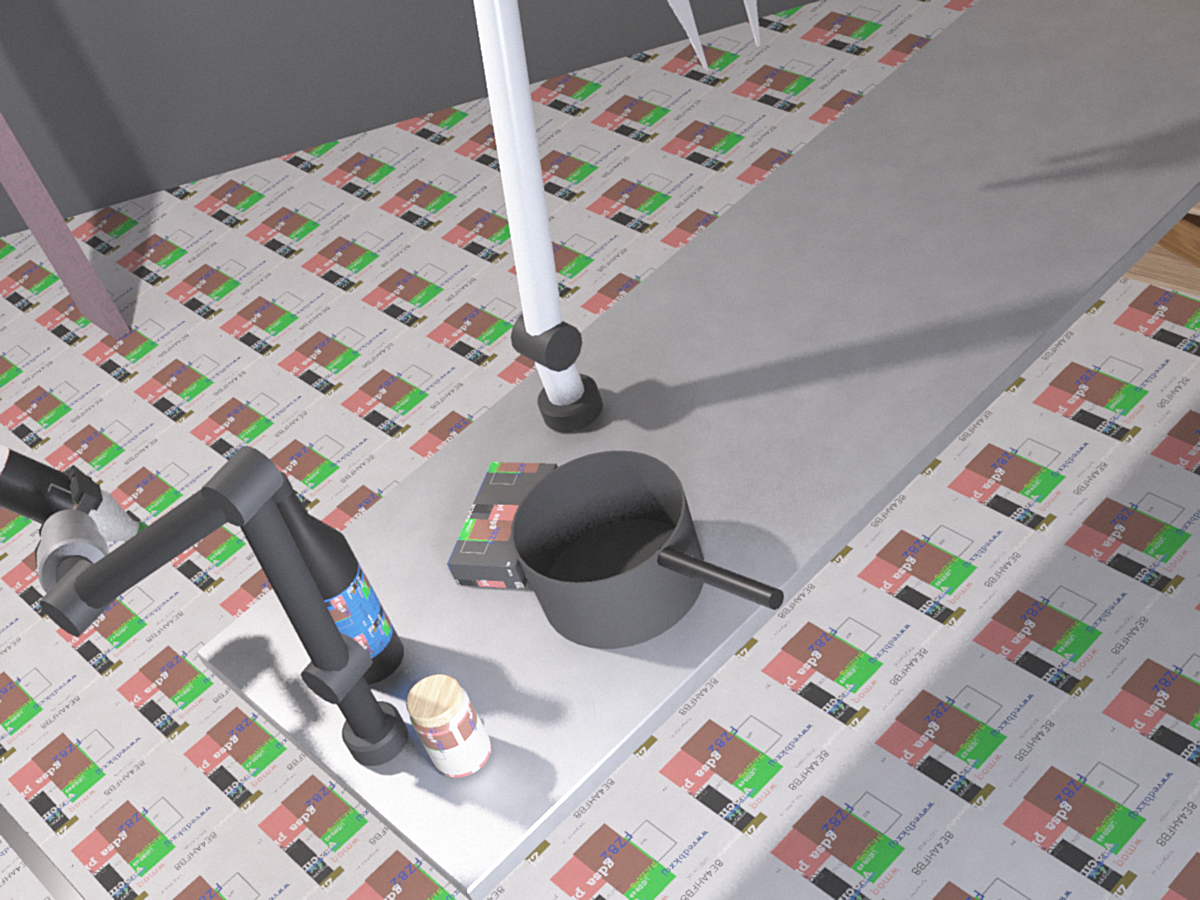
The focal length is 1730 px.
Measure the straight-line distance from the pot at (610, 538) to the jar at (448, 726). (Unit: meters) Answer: 0.35 m
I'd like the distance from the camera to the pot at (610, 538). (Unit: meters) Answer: 2.04 m
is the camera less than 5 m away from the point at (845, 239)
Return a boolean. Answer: true
